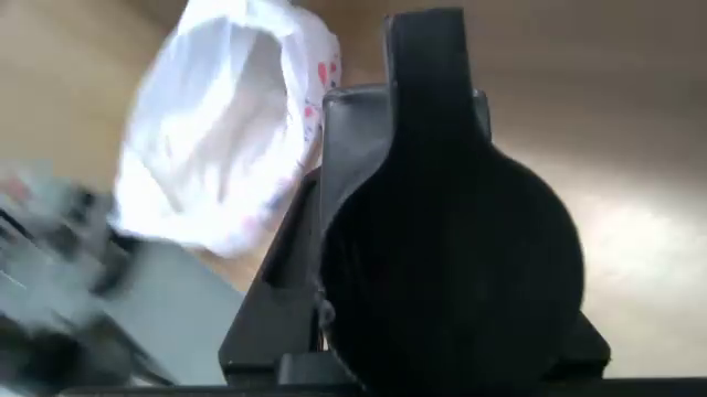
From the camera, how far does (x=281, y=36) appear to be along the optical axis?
0.381 meters

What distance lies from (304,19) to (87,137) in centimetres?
55.5

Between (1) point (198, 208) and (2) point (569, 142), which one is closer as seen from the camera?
(2) point (569, 142)

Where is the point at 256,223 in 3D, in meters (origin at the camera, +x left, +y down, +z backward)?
(0.119, 0.033, -0.446)

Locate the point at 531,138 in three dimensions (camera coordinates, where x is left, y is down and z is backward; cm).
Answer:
(-17.0, -5.6, -34.0)

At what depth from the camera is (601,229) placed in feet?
0.951

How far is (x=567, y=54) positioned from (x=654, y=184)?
0.151m

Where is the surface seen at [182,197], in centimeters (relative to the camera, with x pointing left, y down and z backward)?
(24.1, 0.1, -50.8)

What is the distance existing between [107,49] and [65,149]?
20.5 cm

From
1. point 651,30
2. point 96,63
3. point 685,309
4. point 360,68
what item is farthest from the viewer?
point 96,63

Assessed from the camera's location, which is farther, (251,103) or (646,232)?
(251,103)

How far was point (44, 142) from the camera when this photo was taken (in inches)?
25.41

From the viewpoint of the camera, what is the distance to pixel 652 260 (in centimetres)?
26.9

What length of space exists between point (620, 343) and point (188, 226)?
431 millimetres

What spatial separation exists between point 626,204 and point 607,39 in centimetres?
16.8

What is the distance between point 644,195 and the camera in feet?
0.936

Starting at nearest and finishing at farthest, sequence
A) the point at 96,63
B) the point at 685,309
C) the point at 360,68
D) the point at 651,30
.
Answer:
1. the point at 685,309
2. the point at 651,30
3. the point at 360,68
4. the point at 96,63

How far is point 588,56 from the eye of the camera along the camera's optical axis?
0.343m

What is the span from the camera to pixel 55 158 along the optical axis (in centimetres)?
66.9

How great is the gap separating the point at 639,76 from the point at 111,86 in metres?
0.817

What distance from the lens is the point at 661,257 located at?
10.53 inches

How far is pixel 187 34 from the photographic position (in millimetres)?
409
